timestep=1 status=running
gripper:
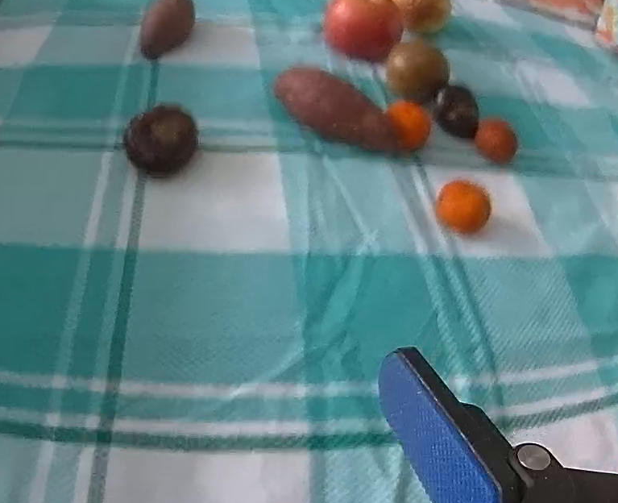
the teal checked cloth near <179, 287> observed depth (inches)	8.8
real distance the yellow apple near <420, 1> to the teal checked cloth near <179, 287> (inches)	14.4
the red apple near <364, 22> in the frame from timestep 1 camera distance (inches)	14.4
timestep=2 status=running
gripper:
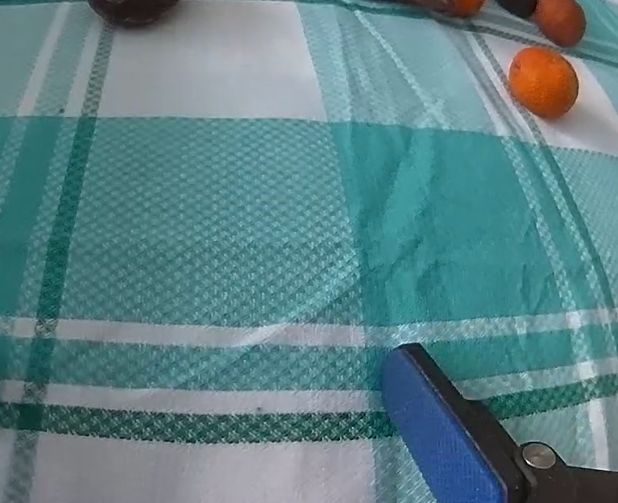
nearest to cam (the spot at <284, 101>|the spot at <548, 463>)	spot at <548, 463>
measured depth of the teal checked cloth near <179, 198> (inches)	5.3
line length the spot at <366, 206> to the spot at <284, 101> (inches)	1.9
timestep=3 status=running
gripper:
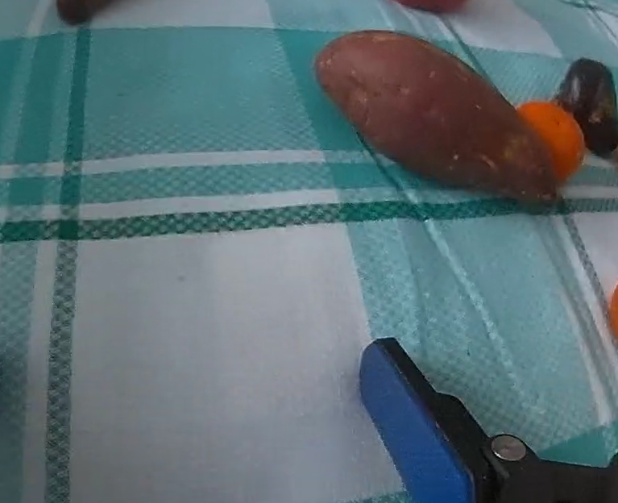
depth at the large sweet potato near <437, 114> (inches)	5.7
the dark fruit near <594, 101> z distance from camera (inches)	7.4
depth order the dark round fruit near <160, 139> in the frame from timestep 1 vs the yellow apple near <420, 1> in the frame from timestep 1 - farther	yellow apple
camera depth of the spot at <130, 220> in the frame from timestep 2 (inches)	5.0
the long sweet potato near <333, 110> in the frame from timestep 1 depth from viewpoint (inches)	11.7
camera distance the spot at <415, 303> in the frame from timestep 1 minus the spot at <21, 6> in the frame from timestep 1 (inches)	-5.6
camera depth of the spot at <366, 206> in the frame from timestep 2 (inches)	5.8
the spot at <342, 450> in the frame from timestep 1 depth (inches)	7.5
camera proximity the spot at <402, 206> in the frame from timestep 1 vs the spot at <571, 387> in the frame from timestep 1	spot at <571, 387> in the frame from timestep 1
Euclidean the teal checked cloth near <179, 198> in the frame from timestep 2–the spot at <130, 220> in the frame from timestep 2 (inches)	0.6
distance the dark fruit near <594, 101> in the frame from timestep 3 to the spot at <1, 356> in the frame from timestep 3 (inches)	9.3
